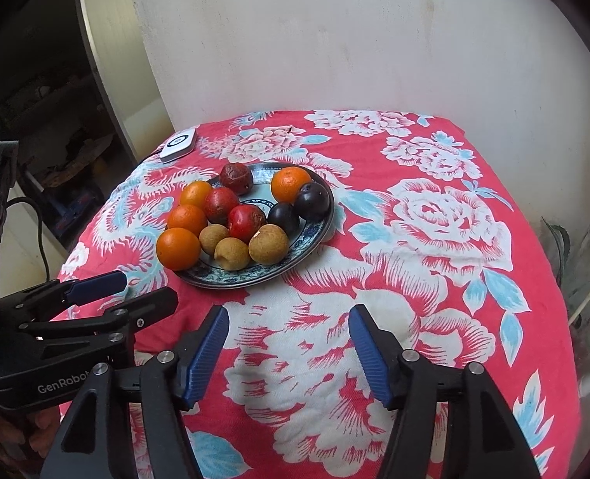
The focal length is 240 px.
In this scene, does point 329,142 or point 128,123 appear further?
point 128,123

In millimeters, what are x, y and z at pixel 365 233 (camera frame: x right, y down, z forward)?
(53, -5, 176)

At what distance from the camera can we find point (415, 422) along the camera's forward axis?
44 mm

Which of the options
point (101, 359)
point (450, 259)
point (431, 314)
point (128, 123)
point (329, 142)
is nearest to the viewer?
point (101, 359)

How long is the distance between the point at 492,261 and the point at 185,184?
12.83 inches

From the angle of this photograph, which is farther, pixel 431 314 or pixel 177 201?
pixel 177 201

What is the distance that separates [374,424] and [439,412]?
0.122ft

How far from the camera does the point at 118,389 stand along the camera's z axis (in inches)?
2.10

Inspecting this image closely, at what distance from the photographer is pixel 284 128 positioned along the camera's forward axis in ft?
1.111

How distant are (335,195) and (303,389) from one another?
0.163 metres

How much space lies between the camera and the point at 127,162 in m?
1.814

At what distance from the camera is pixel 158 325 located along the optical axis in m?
0.146

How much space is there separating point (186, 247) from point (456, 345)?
18.4cm

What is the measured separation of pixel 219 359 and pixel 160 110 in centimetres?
170.7

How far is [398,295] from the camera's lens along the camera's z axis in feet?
0.452

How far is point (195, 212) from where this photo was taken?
0.176 meters

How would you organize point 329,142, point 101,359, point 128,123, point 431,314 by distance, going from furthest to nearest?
point 128,123 → point 329,142 → point 431,314 → point 101,359

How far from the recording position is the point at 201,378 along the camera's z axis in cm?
7.2

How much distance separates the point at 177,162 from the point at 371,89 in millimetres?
340

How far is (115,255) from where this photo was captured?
0.205 meters

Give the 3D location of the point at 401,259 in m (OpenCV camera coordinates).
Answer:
(0.074, 0.014, 0.155)

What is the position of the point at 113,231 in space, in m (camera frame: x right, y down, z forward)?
(-0.227, -0.012, 0.236)
